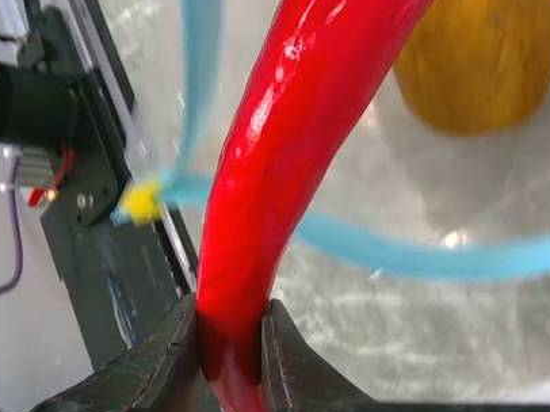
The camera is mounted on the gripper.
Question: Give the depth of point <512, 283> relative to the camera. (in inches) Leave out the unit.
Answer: 9.5

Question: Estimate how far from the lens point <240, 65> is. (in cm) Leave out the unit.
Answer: 34.5

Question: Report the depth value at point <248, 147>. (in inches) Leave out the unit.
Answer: 4.5

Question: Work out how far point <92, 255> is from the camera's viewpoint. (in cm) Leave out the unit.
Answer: 42.3

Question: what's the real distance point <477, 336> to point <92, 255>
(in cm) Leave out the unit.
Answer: 29.9

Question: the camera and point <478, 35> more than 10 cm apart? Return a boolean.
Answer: true

